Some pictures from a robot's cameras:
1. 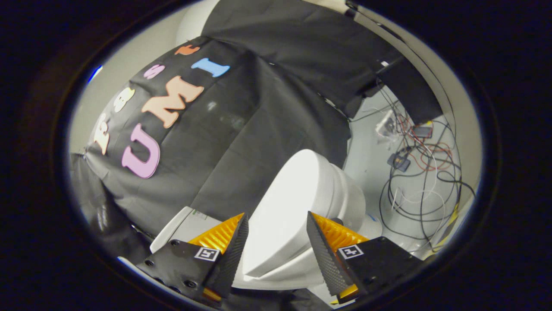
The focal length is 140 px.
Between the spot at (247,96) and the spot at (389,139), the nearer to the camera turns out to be the spot at (389,139).
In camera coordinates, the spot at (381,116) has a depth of 0.56 meters.
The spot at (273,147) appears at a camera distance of 0.75 meters.
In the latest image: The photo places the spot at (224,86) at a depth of 0.67 meters.
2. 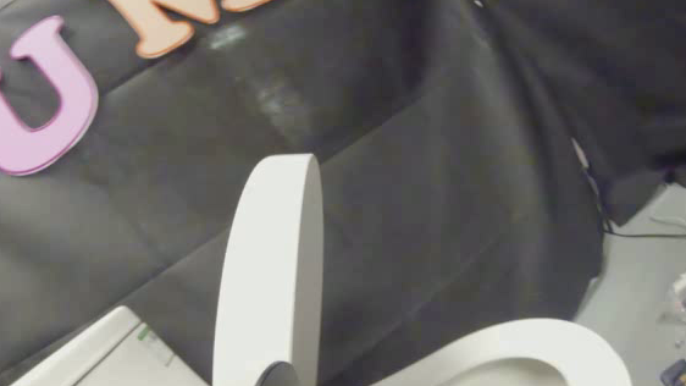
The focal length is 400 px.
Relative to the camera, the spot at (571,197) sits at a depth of 0.93 meters.
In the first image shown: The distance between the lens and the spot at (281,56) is 0.73 meters.
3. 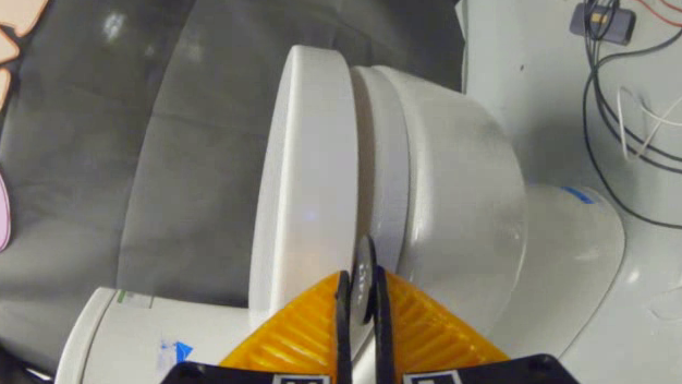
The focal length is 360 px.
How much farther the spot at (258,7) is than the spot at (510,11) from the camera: 0.14 meters.
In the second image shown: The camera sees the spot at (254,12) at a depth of 0.70 meters.
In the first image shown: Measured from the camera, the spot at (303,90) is 0.86 meters away.
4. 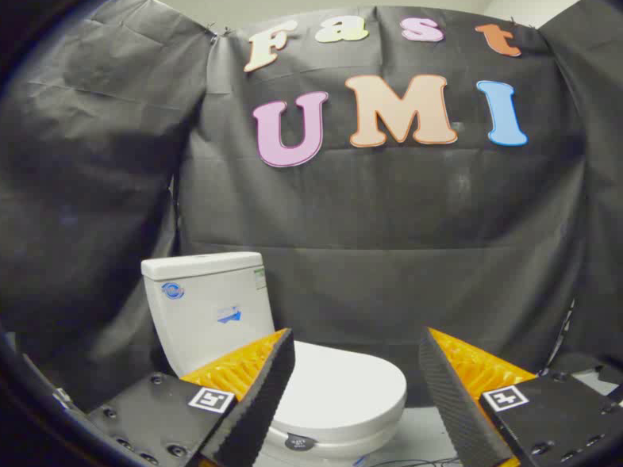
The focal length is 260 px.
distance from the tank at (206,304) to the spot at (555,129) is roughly 1.21 meters
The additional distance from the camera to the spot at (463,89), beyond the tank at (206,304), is 0.09 meters.
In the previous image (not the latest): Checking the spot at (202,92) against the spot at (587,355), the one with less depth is the spot at (587,355).
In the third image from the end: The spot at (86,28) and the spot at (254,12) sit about 0.32 meters from each other.
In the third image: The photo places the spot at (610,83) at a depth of 0.30 meters.
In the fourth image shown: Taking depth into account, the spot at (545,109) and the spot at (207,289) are 1.22 meters apart.
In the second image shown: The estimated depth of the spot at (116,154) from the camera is 0.62 meters.
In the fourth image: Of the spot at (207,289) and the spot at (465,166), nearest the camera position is the spot at (207,289).
